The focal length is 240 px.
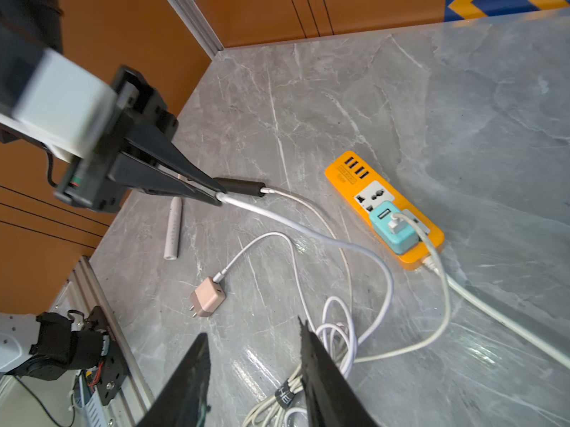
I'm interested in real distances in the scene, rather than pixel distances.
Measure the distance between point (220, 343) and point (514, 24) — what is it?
1.908 feet

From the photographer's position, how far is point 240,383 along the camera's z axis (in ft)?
1.07

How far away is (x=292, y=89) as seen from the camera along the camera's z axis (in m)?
0.50

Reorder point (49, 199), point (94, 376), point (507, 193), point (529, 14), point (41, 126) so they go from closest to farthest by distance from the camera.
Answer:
point (41, 126) → point (507, 193) → point (529, 14) → point (94, 376) → point (49, 199)

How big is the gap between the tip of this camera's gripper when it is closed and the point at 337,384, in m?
0.04

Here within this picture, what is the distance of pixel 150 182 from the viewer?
16.2cm

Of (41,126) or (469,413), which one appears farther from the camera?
(469,413)

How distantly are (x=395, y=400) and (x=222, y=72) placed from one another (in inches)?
29.08

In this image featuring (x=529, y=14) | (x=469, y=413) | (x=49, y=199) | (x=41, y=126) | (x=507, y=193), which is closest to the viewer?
(x=41, y=126)

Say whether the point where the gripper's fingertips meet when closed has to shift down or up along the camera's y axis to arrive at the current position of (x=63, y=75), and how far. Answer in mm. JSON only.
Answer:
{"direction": "up", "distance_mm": 99}

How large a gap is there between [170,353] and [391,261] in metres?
0.37

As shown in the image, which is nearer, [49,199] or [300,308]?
[300,308]

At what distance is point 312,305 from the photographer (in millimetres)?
324

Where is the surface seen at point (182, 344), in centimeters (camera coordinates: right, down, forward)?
(-17.4, 20.4, 38.8)

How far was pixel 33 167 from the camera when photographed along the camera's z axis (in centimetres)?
50.4

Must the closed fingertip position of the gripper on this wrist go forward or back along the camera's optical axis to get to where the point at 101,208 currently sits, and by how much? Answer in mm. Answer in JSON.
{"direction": "forward", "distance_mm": 65}

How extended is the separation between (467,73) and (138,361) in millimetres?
673

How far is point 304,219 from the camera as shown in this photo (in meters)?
0.38

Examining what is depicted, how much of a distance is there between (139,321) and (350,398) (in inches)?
20.23

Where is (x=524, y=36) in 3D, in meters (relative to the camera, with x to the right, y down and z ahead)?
(0.303, -0.212, 0.341)

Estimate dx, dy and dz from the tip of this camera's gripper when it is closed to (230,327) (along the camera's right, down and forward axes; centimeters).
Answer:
(-7.5, 11.3, 26.7)

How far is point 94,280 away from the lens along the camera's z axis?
56.4 centimetres

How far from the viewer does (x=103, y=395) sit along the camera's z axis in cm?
40.8

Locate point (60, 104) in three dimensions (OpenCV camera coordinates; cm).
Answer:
(-8.9, -4.0, 8.3)

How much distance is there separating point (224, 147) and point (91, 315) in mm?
473

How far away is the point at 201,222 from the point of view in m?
0.47

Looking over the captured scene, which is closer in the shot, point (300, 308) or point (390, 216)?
point (390, 216)
